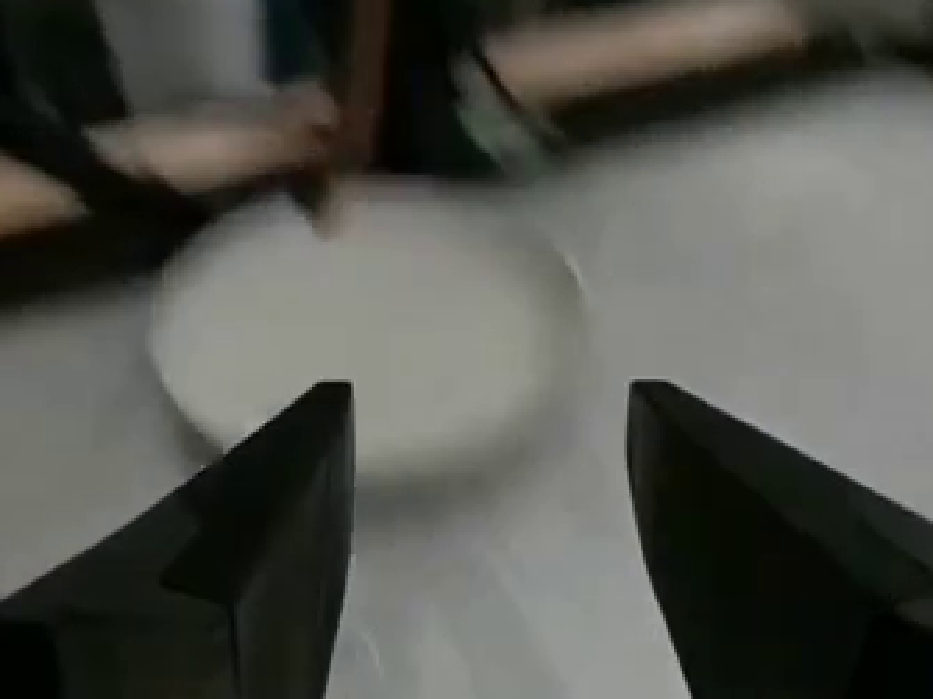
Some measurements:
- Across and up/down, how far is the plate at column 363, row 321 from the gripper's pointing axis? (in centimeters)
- Left: 3.1 cm, down: 12.5 cm.
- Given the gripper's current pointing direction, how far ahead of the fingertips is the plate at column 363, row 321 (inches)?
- Approx. 11.7 in.
